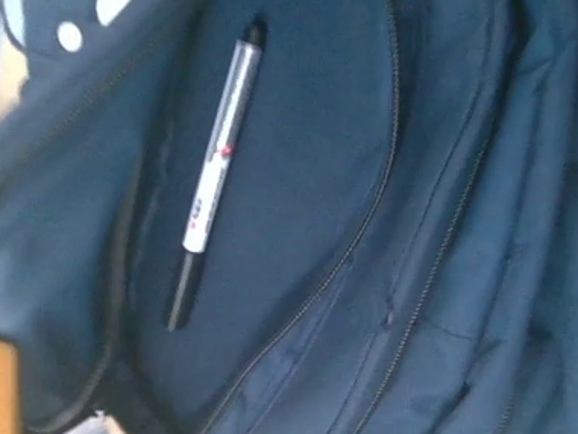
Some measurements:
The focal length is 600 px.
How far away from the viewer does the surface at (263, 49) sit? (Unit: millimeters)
248 mm

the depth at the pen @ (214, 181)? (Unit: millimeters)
280 mm

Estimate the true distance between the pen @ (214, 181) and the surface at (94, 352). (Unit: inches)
4.0 in

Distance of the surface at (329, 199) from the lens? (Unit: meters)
0.237 m

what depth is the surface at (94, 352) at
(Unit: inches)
11.1 in

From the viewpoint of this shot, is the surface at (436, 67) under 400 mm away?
yes

